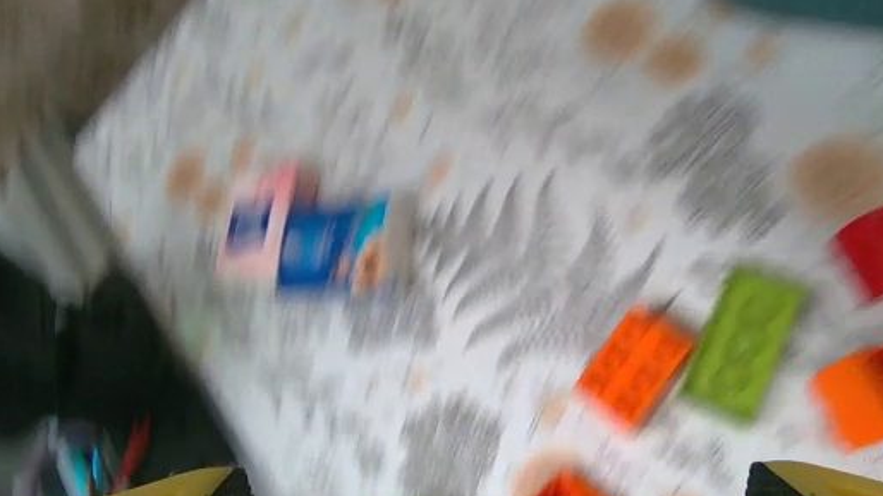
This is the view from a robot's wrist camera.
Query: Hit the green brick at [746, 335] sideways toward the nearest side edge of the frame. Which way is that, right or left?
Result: Right.
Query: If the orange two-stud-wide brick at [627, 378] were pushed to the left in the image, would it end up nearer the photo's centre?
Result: Yes.
